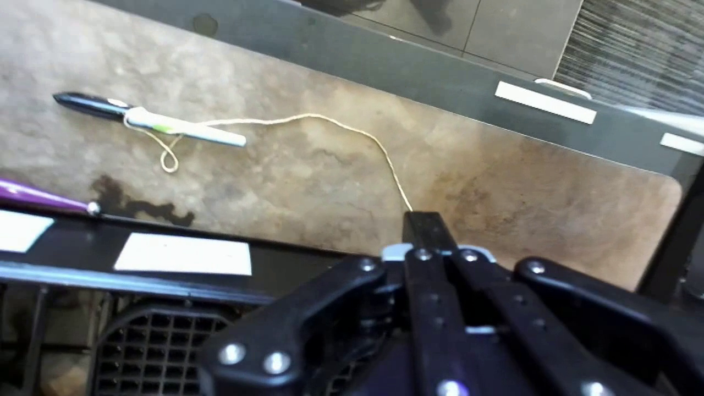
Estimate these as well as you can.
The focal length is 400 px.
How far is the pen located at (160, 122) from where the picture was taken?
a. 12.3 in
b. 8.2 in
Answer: a. 12.3 in
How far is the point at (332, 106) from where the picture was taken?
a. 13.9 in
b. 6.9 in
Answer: a. 13.9 in
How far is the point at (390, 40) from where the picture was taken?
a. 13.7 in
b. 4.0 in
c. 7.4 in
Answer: a. 13.7 in
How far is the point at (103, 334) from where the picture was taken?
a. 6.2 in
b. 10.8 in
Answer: b. 10.8 in
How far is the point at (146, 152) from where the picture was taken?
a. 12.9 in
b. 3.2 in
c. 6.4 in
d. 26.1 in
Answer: a. 12.9 in
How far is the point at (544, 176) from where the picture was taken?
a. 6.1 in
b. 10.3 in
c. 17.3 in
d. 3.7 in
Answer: c. 17.3 in
